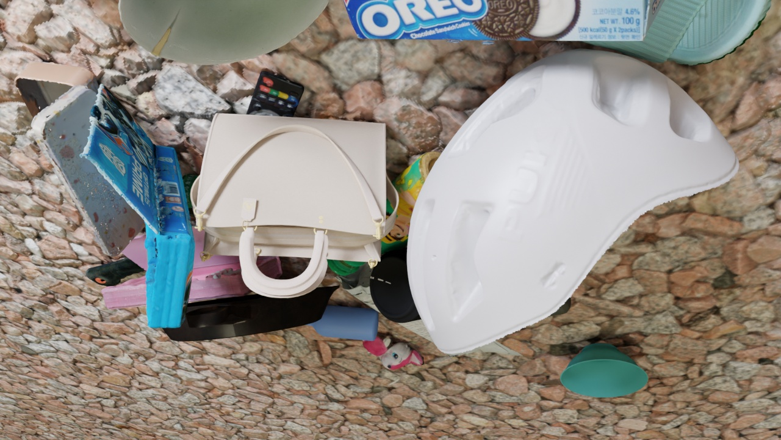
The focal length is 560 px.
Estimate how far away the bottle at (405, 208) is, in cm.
64.7
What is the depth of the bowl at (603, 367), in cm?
84.2
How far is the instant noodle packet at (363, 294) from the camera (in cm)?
80.5
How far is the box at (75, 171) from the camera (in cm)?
63.8
